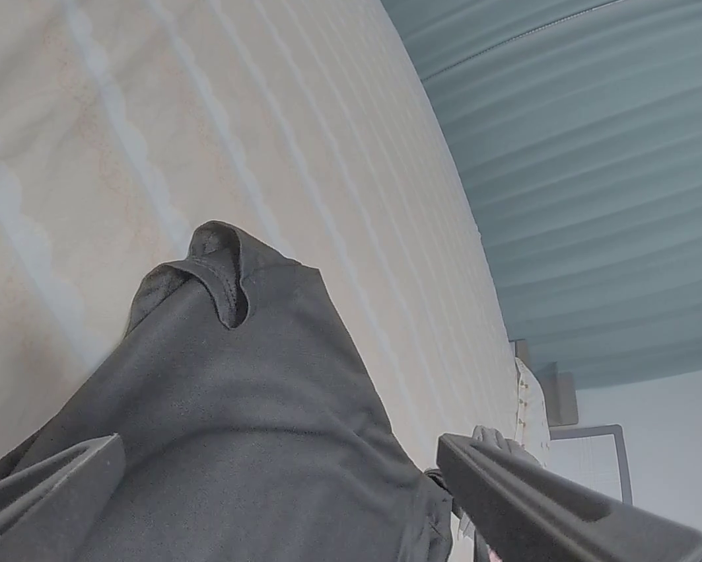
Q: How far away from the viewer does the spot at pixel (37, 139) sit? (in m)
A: It's about 0.108 m away.
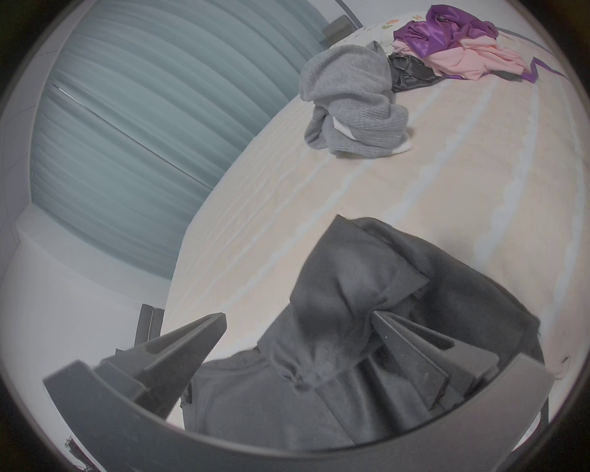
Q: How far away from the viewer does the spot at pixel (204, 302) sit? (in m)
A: It's about 0.320 m away.
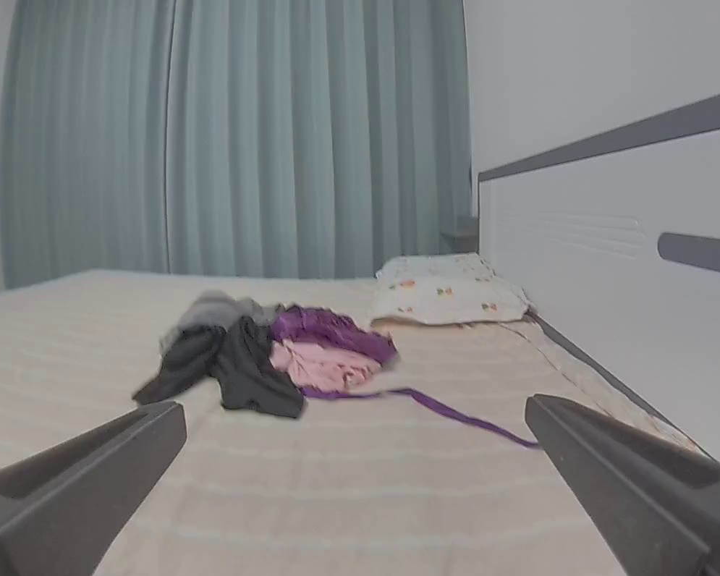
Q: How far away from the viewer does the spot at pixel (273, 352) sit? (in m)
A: It's about 0.772 m away.
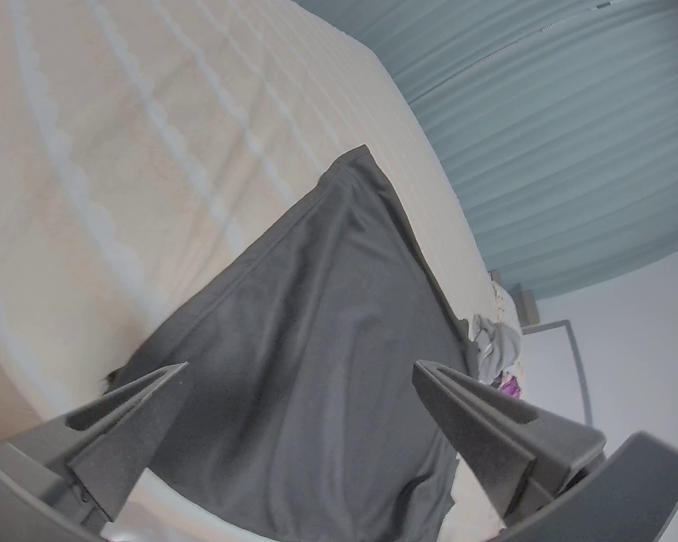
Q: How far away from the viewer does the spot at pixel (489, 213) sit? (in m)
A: It's about 1.498 m away.
